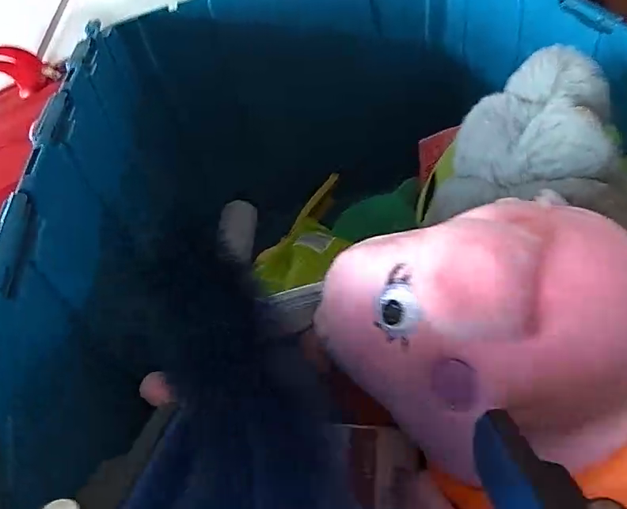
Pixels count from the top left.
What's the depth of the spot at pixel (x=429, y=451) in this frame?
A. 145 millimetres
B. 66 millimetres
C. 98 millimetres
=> A. 145 millimetres
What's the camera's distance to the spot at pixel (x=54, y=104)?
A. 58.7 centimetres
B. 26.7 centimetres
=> B. 26.7 centimetres
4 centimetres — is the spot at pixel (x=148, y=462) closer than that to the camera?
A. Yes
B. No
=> B. No
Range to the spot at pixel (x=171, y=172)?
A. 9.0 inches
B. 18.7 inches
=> B. 18.7 inches
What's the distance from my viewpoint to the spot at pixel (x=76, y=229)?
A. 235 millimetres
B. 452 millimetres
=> A. 235 millimetres
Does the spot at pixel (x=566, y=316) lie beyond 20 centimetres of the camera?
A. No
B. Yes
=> A. No
